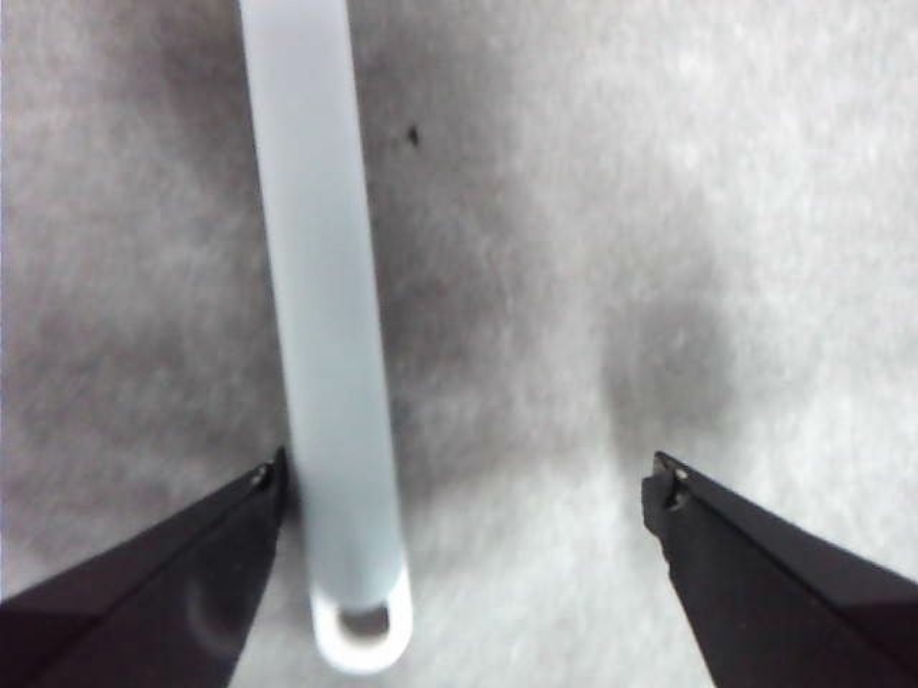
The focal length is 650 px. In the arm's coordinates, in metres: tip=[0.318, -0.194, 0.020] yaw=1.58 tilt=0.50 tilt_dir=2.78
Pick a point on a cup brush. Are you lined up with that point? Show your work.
Cup brush: at (323, 360)
Where the gripper would land: (461, 472)
Error right in the picture ≈ -0.029 m
Error up in the picture ≈ 0.023 m
Picture right, in the arm's axes = (cos(yaw), sin(yaw)) = (cos(1.58), sin(1.58)) = (-0.009, 1.000)
Picture up, in the arm's axes = (-sin(yaw), cos(yaw)) = (-1.000, -0.009)
Move = error right × picture right + error up × picture up = -0.029 × (-0.009, 1.000) + 0.023 × (-1.000, -0.009) = (-0.023, -0.029) m
Goal = tip + move = (0.318, -0.194) + (-0.023, -0.029) = (0.295, -0.223) m
Length of the move = √((-0.023)² + (-0.029)²) = 0.037 m
Lined up (within 0.02 m)? 0.037 ≥ 0.02, so no
